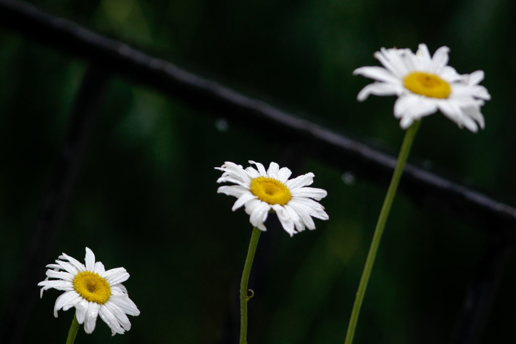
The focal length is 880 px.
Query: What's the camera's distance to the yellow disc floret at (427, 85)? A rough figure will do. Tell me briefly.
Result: The camera sees the yellow disc floret at (427, 85) at a depth of 0.32 m.
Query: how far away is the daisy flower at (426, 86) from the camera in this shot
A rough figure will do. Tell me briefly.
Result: From the viewpoint of this photo, the daisy flower at (426, 86) is 0.32 m away.
